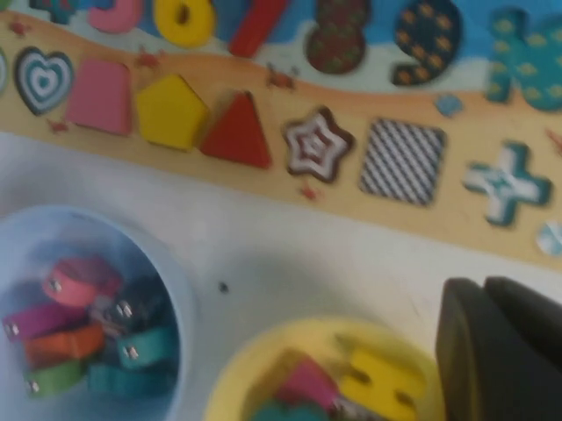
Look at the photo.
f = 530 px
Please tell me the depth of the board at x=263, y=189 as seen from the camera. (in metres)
0.264 m, roughly.
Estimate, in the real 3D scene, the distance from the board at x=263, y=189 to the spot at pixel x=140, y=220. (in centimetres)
It comes to 7.1 cm.
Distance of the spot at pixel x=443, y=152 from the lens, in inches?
The depth is 9.5 in.
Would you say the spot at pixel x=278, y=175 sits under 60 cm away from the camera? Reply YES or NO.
YES.
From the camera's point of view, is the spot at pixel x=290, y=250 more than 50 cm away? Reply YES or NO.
NO.
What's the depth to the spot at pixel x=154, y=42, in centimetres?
Estimated at 27.3 cm.
